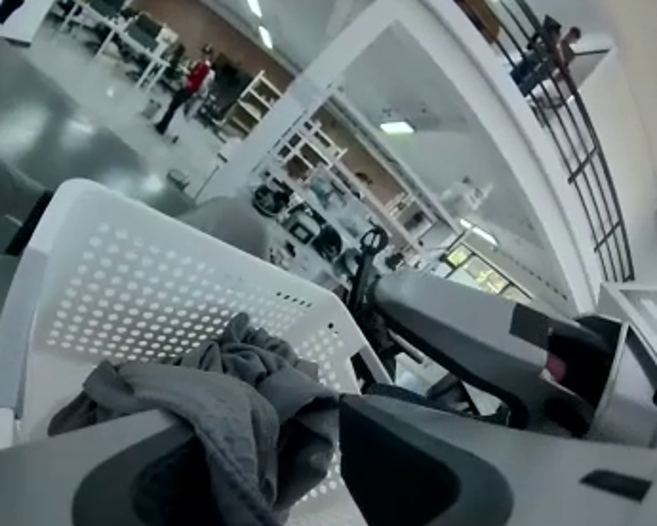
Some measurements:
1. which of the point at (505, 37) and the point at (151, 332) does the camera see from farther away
point at (505, 37)
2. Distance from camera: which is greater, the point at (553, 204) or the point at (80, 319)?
point at (553, 204)
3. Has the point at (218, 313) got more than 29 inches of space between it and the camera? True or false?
false
